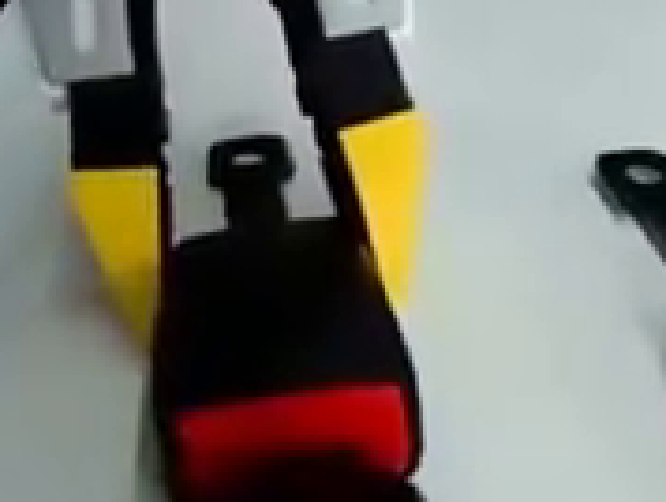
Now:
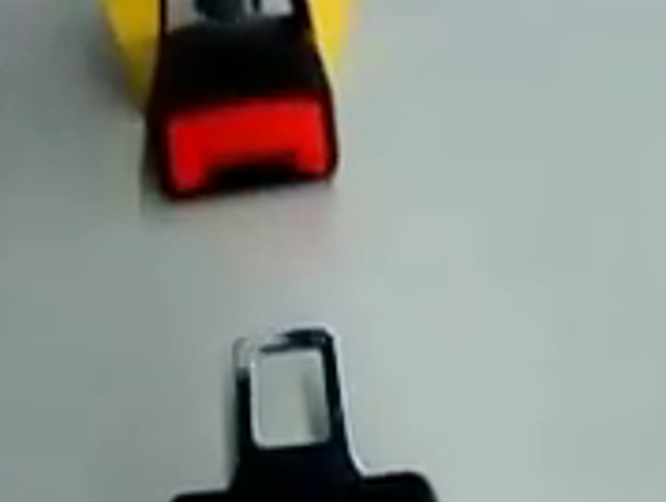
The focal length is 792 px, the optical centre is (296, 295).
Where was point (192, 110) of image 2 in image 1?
moved
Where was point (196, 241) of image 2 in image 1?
out of view
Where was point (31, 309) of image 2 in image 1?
out of view
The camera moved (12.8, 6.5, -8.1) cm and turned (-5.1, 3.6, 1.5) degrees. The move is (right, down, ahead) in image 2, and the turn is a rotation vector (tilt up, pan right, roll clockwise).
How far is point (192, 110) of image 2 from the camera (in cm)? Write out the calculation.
Same point in image 1: it moved, so can't triangulate
Depth by eye ≈ 20.1 cm
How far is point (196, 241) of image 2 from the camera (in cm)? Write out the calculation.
Same point in image 1: out of view, so can't triangulate
Depth by eye ≈ 20.9 cm
